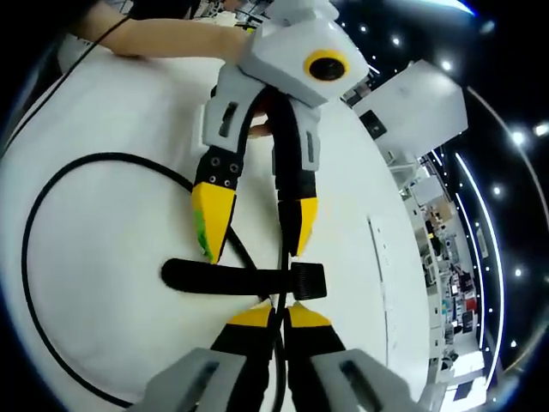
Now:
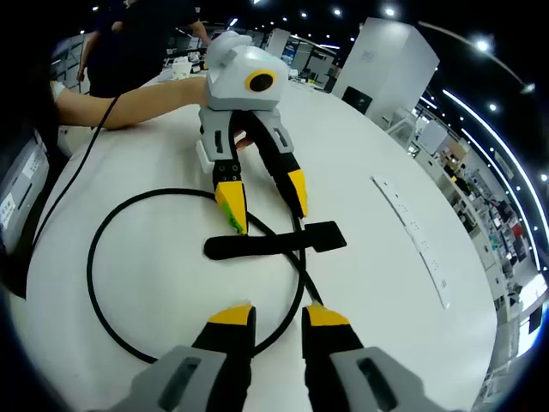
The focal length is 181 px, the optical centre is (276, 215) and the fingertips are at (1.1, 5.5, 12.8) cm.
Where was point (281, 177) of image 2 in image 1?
[290, 200]
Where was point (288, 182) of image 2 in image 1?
[297, 212]
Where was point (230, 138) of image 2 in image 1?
[245, 121]
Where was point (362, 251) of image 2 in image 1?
[337, 303]
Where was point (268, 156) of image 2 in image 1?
[283, 165]
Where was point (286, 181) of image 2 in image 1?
[295, 210]
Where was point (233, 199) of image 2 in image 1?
[213, 214]
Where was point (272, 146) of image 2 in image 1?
[295, 154]
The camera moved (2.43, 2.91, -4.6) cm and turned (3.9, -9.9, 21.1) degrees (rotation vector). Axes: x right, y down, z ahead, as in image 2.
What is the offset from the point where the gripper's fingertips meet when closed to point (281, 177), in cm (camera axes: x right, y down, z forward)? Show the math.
Same point in image 1: (290, 200)
Lens distortion: small
Without the rotation = (290, 200) rotated by (-3.9, 9.9, -21.1) degrees = (317, 202)
Parallax in x = 317 − 281 = 36 px
Pixels from centre = 317 − 276 = 41 px
Depth = (focal length × move right − pixels from centre × move ahead) ÷ parallax = (181 × 2.43 − 41 × (-4.6)) ÷ 36 = (439.83 − (-188.6)) ÷ 36 = 628.43 ÷ 36 = 17.5 cm
Right of the camera = (x − centre x) × depth ÷ focal length = (281 − 276) × 17.5 ÷ 181 = 0.5 cm
Down from the camera = (y − centre y) × depth ÷ focal length = (177 − 215) × 17.5 ÷ 181 = -3.7 cm
Offset = (right, down, depth) − fingertips = (0.5, -3.7, 17.5) − (1.1, 5.5, 12.8) = (-0.6, -9.2, 4.7) cm
Between the fingers? no
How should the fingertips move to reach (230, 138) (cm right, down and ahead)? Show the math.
Same point in image 1: (245, 121)
Lens distortion: large, but it has little effect on this depth
Without the rotation = (245, 121) rotated by (-3.9, 9.9, -21.1) degrees = (249, 149)
Parallax in x = 249 − 230 = 19 px
Pixels from centre = 249 − 276 = -27 px
Depth = (focal length × move right − pixels from centre × move ahead) ÷ parallax = (181 × 2.43 − (-27) × (-4.6)) ÷ 19 = (439.83 − 124.2) ÷ 19 = 315.63 ÷ 19 = 16.6 cm
Right of the camera ≈ -4.7 cm
Down from the camera ≈ -7.8 cm
Offset = (right, down, depth) − fingertips = (-4.7, -7.8, 16.6) − (1.1, 5.5, 12.8) = (-5.8, -13.3, 3.8) cm
Between the fingers? no
